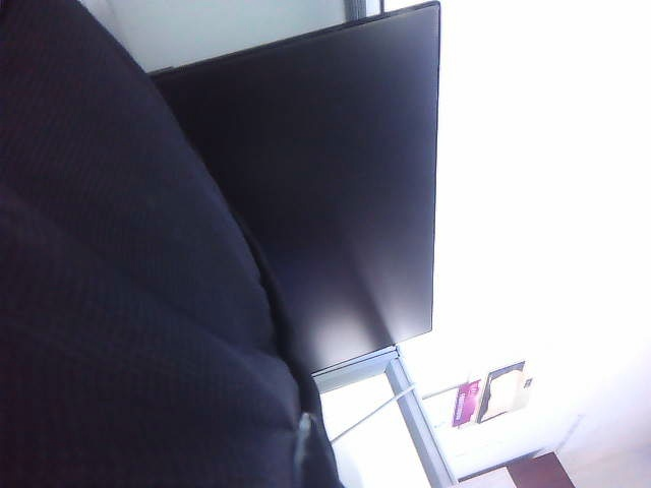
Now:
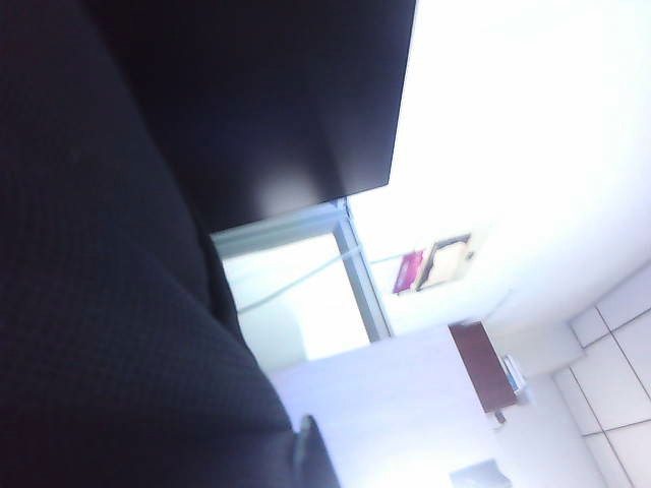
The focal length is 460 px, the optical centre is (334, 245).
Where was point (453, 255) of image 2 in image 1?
[510, 384]
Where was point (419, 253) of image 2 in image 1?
[474, 384]
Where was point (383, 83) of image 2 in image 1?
[415, 251]
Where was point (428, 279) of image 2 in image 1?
[488, 409]
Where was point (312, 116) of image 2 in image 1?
[358, 281]
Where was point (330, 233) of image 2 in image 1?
[382, 373]
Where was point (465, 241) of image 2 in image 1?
[520, 369]
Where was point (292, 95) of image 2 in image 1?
[340, 268]
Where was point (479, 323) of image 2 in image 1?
[552, 454]
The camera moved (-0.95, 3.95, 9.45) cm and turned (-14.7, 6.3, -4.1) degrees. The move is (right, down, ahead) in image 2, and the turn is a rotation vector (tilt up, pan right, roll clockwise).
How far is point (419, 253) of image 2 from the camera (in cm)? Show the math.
Same point in image 1: (474, 384)
Lens distortion: small
Corrected for the turn = (474, 384) rotated by (14.7, -6.3, 4.1) degrees = (410, 267)
Parallax in y = 267 - 253 = 14 px
Pixels from centre = 267 - 245 = 22 px
Depth = (focal length * move down - pixels from centre * move ahead) / parallax = (460 * 3.95 - 22 * 9.45) / 14 = (1817 - 207.9) / 14 = 1609.1 / 14 = 114.9 cm
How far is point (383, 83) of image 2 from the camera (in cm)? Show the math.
Same point in image 1: (415, 251)
Lens distortion: small
Corrected for the turn = (415, 251) rotated by (14.7, -6.3, 4.1) degrees = (369, 136)
Parallax in y = 136 - 83 = 53 px
Pixels from centre = 136 - 245 = -109 px
Depth = (focal length * move down - pixels from centre * move ahead) / parallax = (460 * 3.95 - (-109) * 9.45) / 53 = (1817 - (-1030.05)) / 53 = 2847.05 / 53 = 53.7 cm
